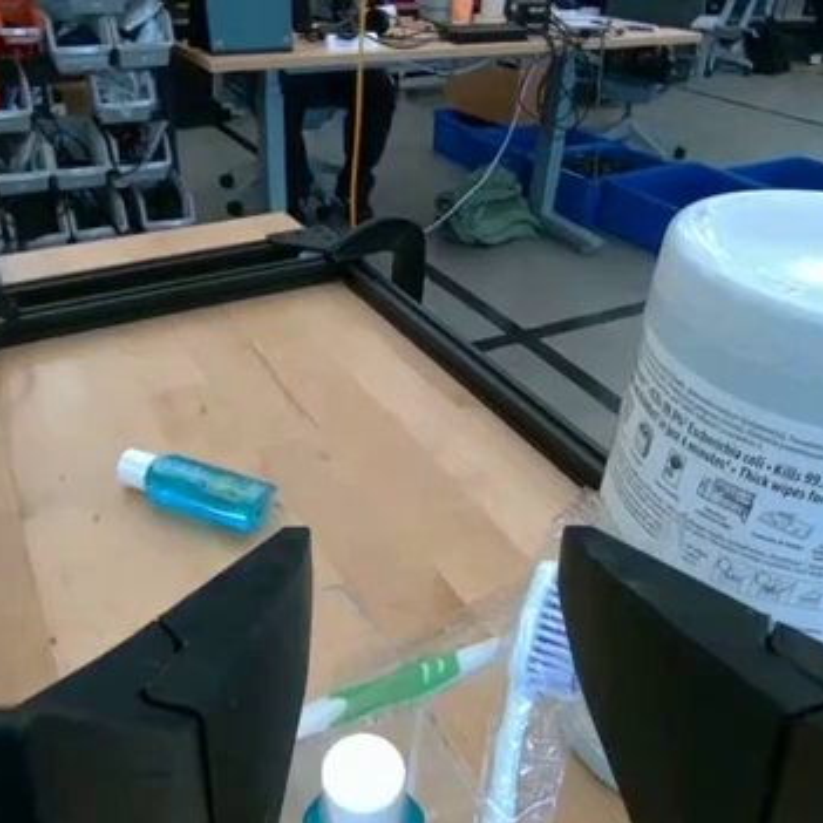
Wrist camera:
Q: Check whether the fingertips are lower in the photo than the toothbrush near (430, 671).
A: no
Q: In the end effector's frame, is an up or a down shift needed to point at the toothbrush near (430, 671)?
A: down
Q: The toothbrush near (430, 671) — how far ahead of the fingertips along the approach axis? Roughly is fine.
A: 9 centimetres
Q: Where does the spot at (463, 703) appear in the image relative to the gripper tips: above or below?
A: below
